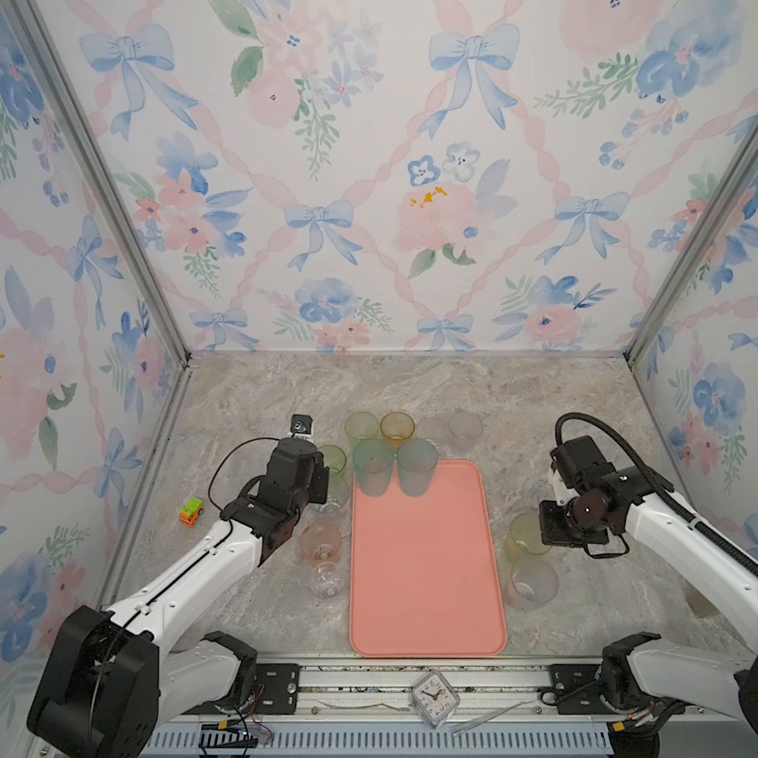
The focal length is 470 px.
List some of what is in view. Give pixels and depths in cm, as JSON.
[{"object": "clear pinkish cup", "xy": [532, 584], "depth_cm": 85.4}, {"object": "pink rectangular tray", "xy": [422, 582], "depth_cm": 86.0}, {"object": "amber yellow cup", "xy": [404, 424], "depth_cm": 103.7}, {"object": "pink tinted glass", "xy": [321, 544], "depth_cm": 90.7}, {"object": "bright green glass", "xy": [334, 455], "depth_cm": 96.5}, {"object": "clear textured cup", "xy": [467, 425], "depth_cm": 100.9}]
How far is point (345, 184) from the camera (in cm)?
95.2
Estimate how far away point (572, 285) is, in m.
1.137
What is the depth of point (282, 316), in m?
1.197
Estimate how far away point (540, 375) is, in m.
1.206
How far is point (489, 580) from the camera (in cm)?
86.6
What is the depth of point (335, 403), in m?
1.152
